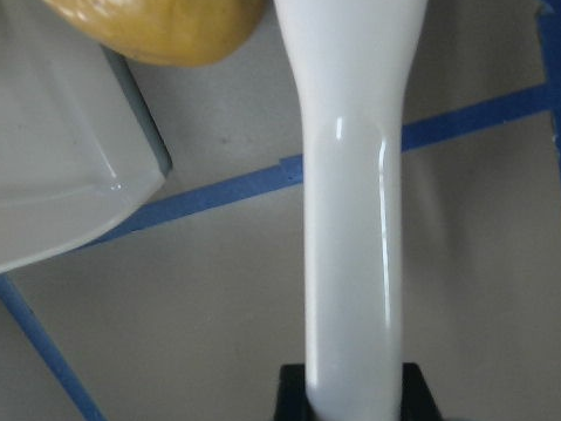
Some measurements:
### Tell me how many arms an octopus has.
An octopus has eight arms.

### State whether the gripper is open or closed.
The gripper seems to be partly closed around the end of the white handle, though its jaws are mostly out of view.

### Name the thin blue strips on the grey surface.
Blue tape

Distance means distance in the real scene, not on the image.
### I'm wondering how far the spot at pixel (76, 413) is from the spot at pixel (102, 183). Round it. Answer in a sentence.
The spot at pixel (76, 413) lies at a distance from the spot at pixel (102, 183) of about 14 cm.

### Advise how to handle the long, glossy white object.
Grip it firmly around its narrow shaft, since its smooth surface could be slippery.

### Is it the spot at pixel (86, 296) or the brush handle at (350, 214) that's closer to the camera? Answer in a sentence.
From the camera's viewpoint, the closer of the spot at pixel (86, 296) and the brush handle at (350, 214) is the brush handle at (350, 214).

